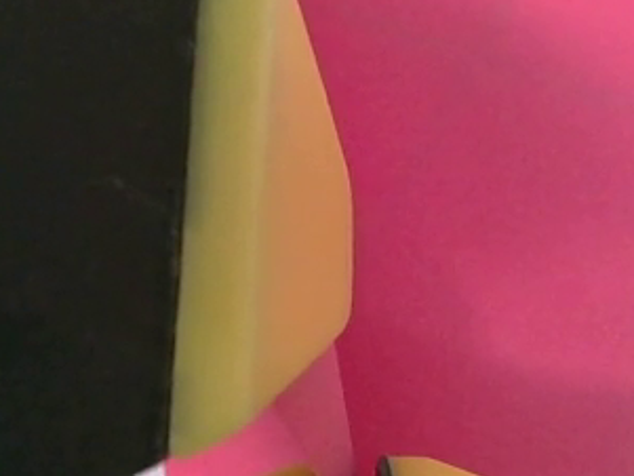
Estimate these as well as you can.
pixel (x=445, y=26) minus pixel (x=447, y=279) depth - 2 cm
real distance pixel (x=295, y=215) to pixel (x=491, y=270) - 9 cm
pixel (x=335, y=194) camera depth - 7 cm
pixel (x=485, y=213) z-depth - 15 cm
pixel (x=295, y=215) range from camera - 6 cm
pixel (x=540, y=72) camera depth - 16 cm
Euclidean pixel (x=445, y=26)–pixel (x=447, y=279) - 6 cm
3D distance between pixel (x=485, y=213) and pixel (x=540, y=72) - 3 cm
